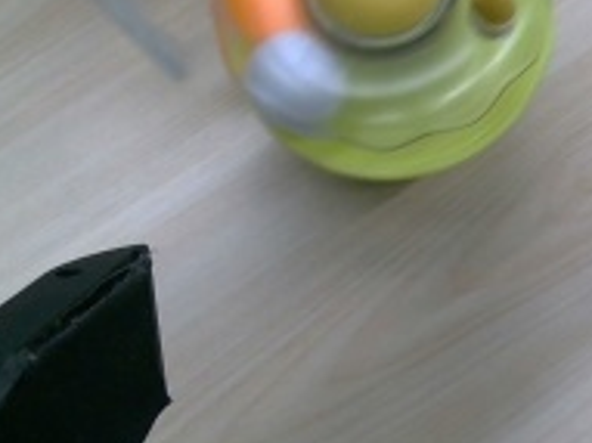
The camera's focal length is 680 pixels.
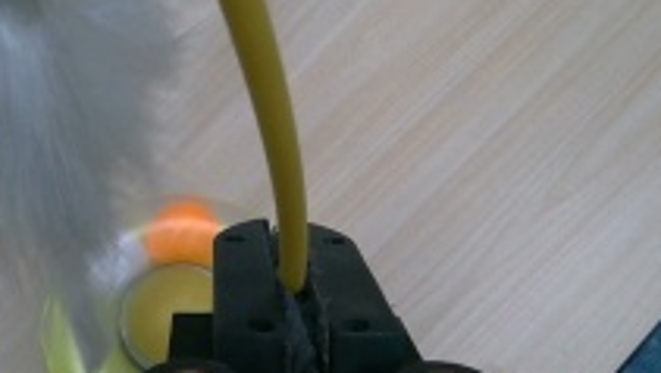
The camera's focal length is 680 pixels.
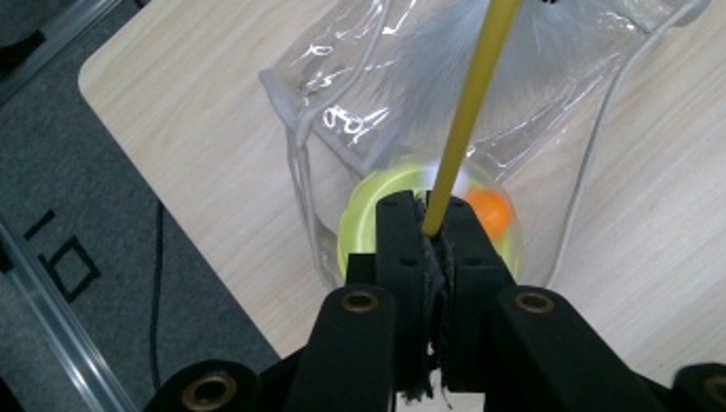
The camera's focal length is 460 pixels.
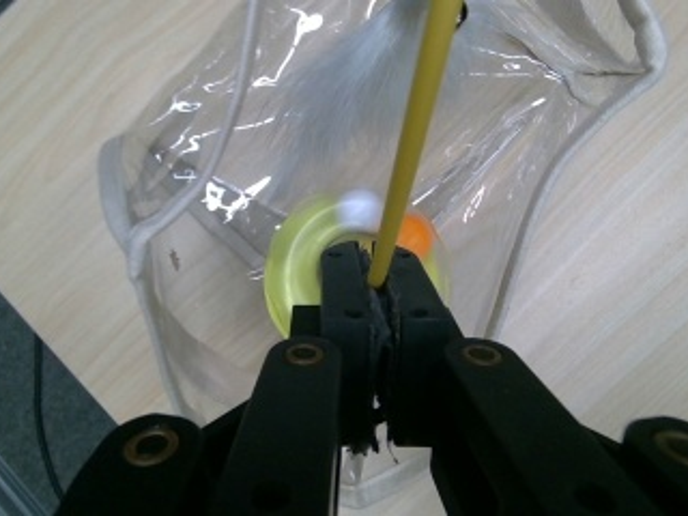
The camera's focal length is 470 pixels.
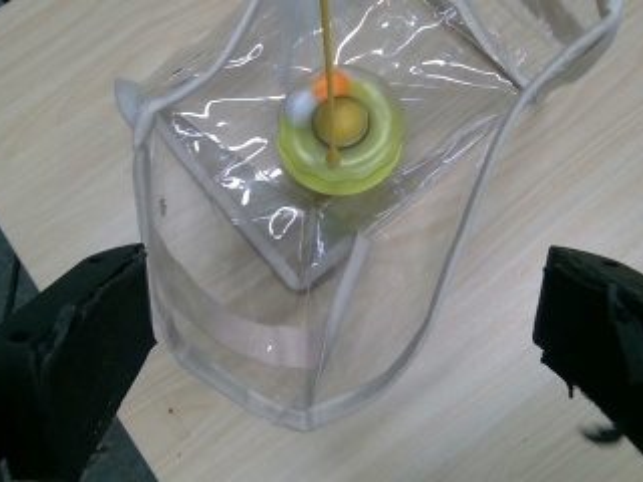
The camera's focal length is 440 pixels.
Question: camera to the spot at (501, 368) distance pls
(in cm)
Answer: 32.5

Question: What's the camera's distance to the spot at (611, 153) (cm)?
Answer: 34.8

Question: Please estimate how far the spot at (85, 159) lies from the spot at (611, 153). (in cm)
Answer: 41.1

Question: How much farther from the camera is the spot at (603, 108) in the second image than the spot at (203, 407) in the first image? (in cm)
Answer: 14.0

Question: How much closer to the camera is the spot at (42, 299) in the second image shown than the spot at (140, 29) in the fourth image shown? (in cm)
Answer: 6.1

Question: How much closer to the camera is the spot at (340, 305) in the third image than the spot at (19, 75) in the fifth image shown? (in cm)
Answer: 26.3

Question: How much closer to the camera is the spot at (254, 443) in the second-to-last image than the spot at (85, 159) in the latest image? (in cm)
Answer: 27.6

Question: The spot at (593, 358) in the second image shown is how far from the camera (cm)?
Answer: 30.7

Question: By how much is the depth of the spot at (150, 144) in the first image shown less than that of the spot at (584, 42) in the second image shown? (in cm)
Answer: 12.7

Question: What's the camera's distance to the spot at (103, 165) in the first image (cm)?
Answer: 22.5

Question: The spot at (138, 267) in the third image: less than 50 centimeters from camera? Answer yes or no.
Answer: No.

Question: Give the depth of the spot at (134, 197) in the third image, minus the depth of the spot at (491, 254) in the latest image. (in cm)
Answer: 75.2

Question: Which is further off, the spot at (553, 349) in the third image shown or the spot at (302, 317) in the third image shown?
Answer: spot at (302, 317) in the third image shown

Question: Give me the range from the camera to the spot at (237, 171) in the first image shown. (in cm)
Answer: 21.8

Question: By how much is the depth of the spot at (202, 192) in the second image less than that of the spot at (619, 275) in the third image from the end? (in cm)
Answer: 5.5

